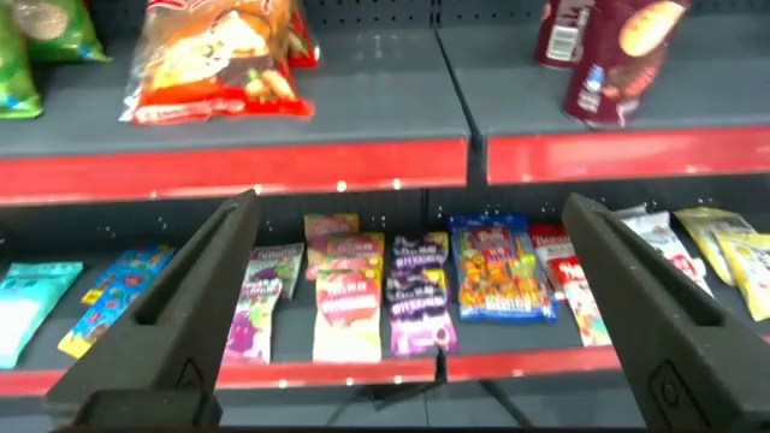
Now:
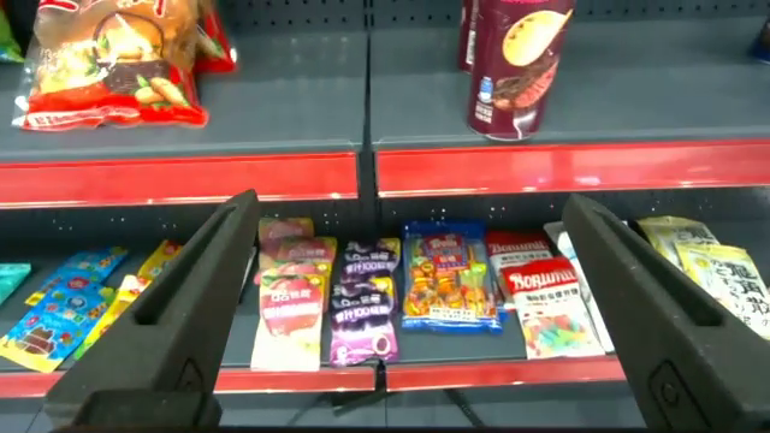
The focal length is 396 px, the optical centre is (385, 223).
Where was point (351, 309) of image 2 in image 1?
[407, 301]
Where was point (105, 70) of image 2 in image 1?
[218, 65]
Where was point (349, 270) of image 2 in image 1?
[399, 263]
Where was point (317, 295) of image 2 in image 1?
[373, 288]
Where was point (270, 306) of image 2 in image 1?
[327, 299]
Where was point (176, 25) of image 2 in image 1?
[278, 22]
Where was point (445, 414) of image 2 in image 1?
[485, 407]
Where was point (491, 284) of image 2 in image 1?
[541, 275]
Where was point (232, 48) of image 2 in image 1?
[316, 45]
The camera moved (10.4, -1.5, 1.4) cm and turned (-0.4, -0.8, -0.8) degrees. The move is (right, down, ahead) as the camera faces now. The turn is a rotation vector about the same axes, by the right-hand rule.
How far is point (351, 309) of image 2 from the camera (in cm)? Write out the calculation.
Same point in image 1: (407, 301)
Lens distortion: small
Without the rotation = (407, 301) rotated by (0.4, 0.8, 0.8) degrees = (411, 299)
Parallax in x = 411 - 351 = 60 px
Pixels from centre = 411 - 385 = 26 px
Depth = (focal length × move right - pixels from centre × move ahead) / parallax = (396 × 10.4 - 26 × 1.4) / 60 = (4118.4 - 36.4) / 60 = 4082 / 60 = 68.0 cm
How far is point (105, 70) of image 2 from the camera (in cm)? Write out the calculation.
Same point in image 1: (218, 65)
Lens distortion: small
Without the rotation = (218, 65) rotated by (0.4, 0.8, 0.8) degrees = (226, 60)
Parallax in x = 226 - 105 = 121 px
Pixels from centre = 226 - 385 = -159 px
Depth = (focal length × move right - pixels from centre × move ahead) / parallax = (396 × 10.4 - (-159) × 1.4) / 121 = (4118.4 - (-222.6)) / 121 = 4341 / 121 = 35.9 cm
